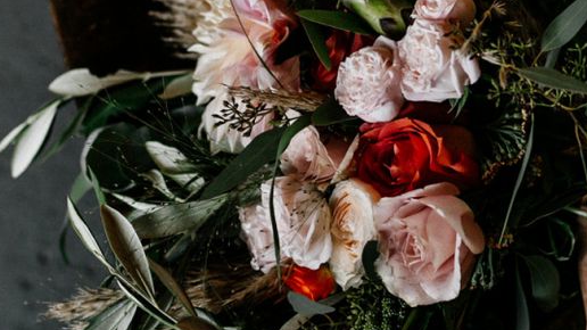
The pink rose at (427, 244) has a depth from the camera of 66.2 cm.
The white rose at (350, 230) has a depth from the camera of 67.9 cm.
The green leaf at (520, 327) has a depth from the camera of 75.8 cm.
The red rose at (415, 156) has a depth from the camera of 67.5 cm.
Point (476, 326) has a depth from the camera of 77.9 cm.
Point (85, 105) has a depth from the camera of 84.9 cm.
